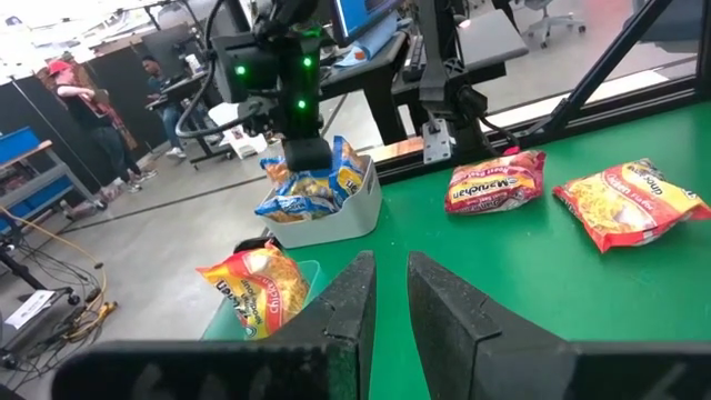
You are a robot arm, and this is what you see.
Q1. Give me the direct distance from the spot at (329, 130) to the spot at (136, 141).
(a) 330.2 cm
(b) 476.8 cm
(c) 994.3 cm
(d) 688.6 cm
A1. (a) 330.2 cm

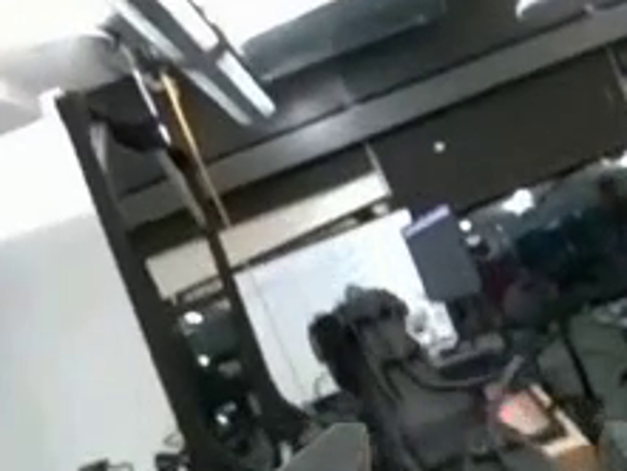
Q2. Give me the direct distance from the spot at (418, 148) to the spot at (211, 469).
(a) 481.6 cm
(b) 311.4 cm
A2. (b) 311.4 cm

